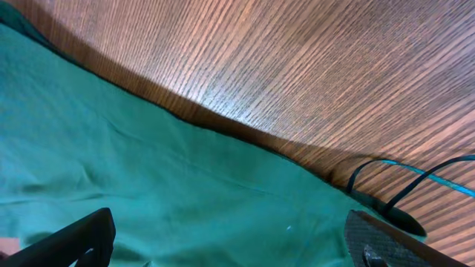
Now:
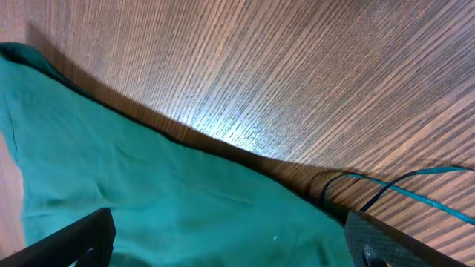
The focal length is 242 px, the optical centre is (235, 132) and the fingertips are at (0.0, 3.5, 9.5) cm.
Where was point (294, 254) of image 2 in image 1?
[310, 245]
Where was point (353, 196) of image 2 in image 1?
[381, 184]
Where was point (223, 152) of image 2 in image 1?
[238, 133]
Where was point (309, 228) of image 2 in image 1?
[329, 218]
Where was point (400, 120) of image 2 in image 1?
[449, 101]
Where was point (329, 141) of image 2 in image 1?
[363, 123]
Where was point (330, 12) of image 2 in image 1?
out of view
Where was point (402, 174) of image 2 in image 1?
[442, 161]
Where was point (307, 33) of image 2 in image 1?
out of view
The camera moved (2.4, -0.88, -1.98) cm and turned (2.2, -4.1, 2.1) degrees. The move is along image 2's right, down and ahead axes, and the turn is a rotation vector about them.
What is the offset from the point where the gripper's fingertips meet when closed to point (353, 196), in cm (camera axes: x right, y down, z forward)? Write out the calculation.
In image 1: (381, 184)
Lens distortion: small
With the camera's turn undone = (381, 184) rotated by (-2.2, 4.1, -2.1) degrees = (409, 191)
Disparity in x = 409 - 353 = 56 px
Pixels from centre = 409 - 235 = 174 px
Depth = (focal length · move right - pixels from centre · move ahead) / disparity = (242 · 2.4 - 174 · (-1.98)) / 56 = (580.8 - (-344.52)) / 56 = 925.32 / 56 = 16.5 cm
Right of the camera ≈ 8.2 cm
Down from the camera ≈ 4.4 cm
Offset = (right, down, depth) - fingertips = (8.2, 4.4, 16.5) - (0.0, 3.5, 9.5) = (8.2, 0.9, 7.0) cm
Is that point where the fingertips would close? no
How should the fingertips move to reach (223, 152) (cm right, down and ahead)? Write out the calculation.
In image 1: (238, 133)
Lens distortion: small
With the camera's turn undone = (238, 133) rotated by (-2.2, 4.1, -2.1) degrees = (256, 142)
Disparity in x = 256 - 223 = 33 px
Pixels from centre = 256 - 235 = 21 px
Depth = (focal length · move right - pixels from centre · move ahead) / disparity = (242 · 2.4 - 21 · (-1.98)) / 33 = (580.8 - (-41.58)) / 33 = 622.38 / 33 = 18.9 cm
Right of the camera = (x - centre x) · depth / focal length = (223 - 235) · 18.9 / 242 = -0.9 cm
Down from the camera = (y - centre y) · depth / focal length = (152 - 132) · 18.9 / 242 = 1.6 cm
Offset = (right, down, depth) - fingertips = (-0.9, 1.6, 18.9) - (0.0, 3.5, 9.5) = (-0.9, -1.9, 9.4) cm
Is that point where the fingertips would close? no
